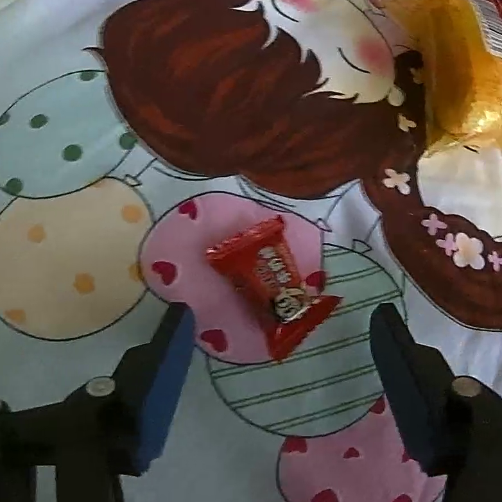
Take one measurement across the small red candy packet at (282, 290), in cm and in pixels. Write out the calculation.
Physical size ≈ 4.1 cm
Edge pixels: (243, 231), (309, 332)
Size in the image = √((309 - 243)² + (332 - 231)²) = 121 px
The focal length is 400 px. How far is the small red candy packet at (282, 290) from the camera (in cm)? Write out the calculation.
Distance from the camera = focal length × physical size / size in the image = 400 × 4.1 / 121 = 13.6 cm
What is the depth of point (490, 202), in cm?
17.3
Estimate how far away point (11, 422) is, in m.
0.061
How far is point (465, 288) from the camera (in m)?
0.150
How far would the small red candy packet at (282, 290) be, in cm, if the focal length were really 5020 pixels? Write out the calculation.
Distance from the camera = focal length × physical size / size in the image = 5020 × 4.1 / 121 = 170.1 cm
